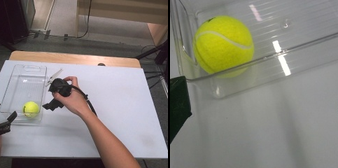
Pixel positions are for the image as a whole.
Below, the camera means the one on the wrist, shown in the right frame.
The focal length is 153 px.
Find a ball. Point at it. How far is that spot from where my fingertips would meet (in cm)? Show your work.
Where the fingertips would meet: at (265, 92), depth ≈ 11.2 cm
Ball: at (223, 45), depth ≈ 14.5 cm
Forward = object depth - fingertip depth = 14.5 - 11.2 = 3.3 cm
Right of the fingertips ≈ -3.8 cm
Down from the fingertips ≈ -4.3 cm
Total distance = sqrt(forward^2 + right^2 + down^2) = sqrt(3.3^2 + (-3.8)^2 + (-4.3)^2) = 6.6 cm
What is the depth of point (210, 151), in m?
0.178
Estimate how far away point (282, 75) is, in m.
0.199
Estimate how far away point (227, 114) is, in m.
0.189
